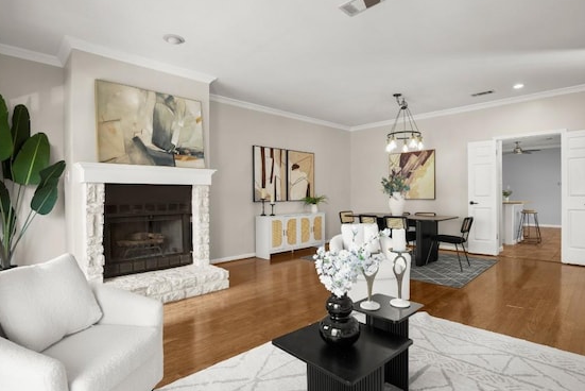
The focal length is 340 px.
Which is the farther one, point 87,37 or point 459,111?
point 459,111

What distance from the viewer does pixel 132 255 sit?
13.9 feet

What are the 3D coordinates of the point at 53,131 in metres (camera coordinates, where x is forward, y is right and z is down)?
(4.10, -2.87, -0.77)

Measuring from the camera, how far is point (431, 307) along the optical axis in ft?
11.8

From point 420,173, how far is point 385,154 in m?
0.97

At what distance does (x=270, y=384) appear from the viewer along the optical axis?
7.34 ft

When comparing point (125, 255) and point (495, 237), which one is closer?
point (125, 255)

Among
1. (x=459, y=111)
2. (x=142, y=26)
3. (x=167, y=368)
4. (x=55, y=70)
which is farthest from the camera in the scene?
(x=459, y=111)

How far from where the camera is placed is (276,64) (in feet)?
14.5

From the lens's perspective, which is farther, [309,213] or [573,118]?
[309,213]

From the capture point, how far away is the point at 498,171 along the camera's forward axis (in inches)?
257

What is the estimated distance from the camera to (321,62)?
14.3 ft

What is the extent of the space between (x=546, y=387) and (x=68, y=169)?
478 centimetres

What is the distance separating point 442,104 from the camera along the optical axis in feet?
21.1

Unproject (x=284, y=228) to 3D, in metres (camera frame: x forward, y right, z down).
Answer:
(6.51, -0.16, 0.64)

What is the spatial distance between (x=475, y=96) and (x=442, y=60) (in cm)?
209

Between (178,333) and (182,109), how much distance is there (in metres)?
2.81

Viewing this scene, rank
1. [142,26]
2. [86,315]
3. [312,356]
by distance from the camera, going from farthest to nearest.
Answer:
1. [142,26]
2. [86,315]
3. [312,356]

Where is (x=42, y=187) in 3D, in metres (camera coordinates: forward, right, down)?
(3.72, -2.72, -0.09)

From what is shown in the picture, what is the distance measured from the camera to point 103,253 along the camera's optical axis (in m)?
3.94

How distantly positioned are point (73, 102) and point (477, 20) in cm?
429

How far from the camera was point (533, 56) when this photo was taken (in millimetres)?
4182

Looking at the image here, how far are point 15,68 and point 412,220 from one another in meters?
5.92
